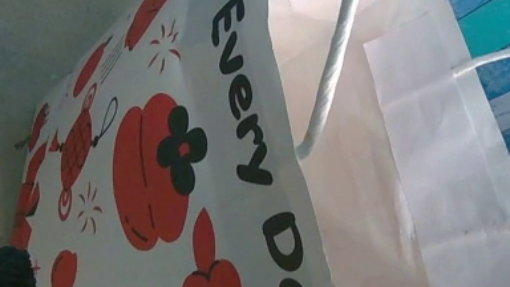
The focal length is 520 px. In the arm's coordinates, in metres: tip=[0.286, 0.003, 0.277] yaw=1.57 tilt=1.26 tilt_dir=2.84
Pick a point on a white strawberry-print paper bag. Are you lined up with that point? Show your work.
White strawberry-print paper bag: at (183, 241)
Going straight down, the gripper lands: below the picture
Error right in the picture ≈ 0.025 m
Error up in the picture ≈ 0.036 m
Picture right, in the arm's axes = (cos(yaw), sin(yaw)) = (cos(1.57), sin(1.57)) = (0.001, 1.000)
Picture up, in the arm's axes = (-sin(yaw), cos(yaw)) = (-1.000, 0.001)
Move = error right × picture right + error up × picture up = 0.025 × (0.001, 1.000) + 0.036 × (-1.000, 0.001) = (-0.036, 0.025) m
Target = tip + move = (0.286, 0.003) + (-0.036, 0.025) = (0.250, 0.028) m
Distance to move = √((-0.036)² + 0.025²) = 0.044 m
Lined up (within 0.02 m)? 0.044 ≥ 0.02, so no
